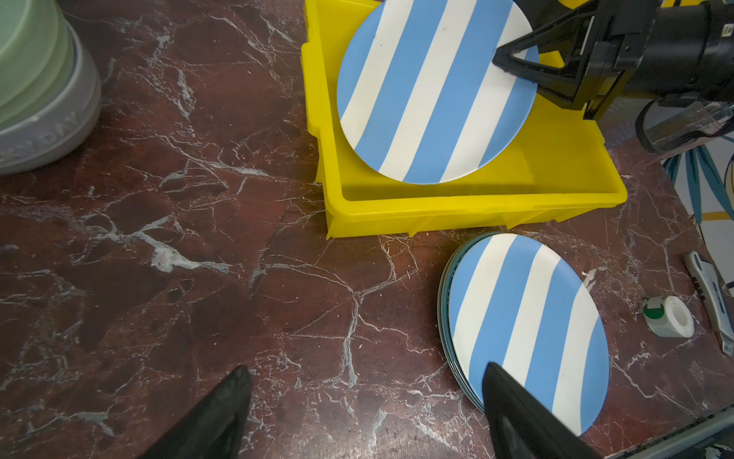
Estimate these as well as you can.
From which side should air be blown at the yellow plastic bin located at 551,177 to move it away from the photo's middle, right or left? left
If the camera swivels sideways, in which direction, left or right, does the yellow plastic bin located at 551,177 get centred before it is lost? right
